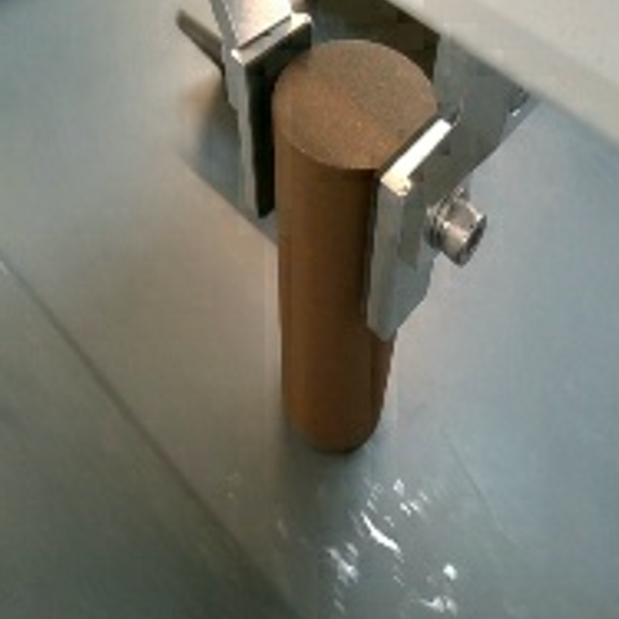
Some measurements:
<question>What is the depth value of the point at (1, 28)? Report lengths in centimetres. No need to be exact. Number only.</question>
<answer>32</answer>
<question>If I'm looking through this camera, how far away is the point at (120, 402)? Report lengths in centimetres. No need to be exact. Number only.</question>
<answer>20</answer>
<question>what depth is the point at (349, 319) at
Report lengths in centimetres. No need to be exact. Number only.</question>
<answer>15</answer>
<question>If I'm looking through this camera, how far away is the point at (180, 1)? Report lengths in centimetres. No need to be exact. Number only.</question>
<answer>34</answer>
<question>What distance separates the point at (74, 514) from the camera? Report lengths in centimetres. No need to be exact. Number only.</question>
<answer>16</answer>
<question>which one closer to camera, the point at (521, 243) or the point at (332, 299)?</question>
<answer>point at (332, 299)</answer>
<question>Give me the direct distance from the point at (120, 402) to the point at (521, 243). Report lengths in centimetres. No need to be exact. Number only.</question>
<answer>19</answer>
